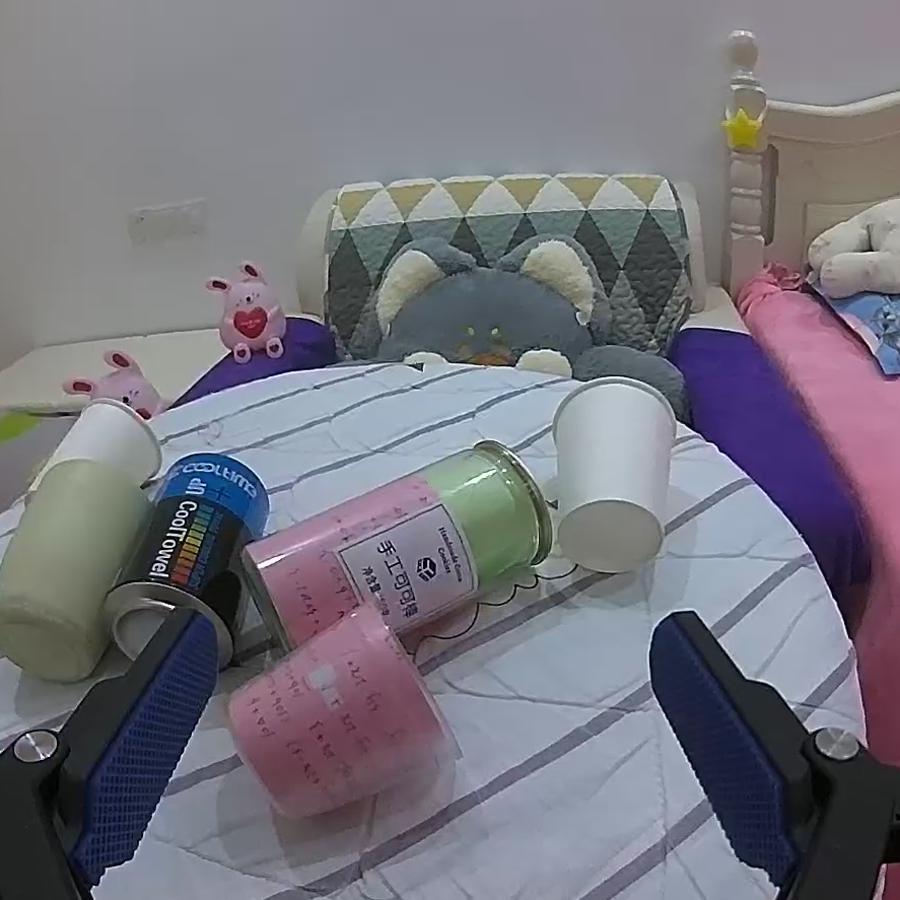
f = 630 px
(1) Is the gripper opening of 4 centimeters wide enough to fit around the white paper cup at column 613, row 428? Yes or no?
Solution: no
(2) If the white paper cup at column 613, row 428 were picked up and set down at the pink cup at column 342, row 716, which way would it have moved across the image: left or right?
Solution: left
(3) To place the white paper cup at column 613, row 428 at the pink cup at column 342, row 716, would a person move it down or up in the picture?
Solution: down
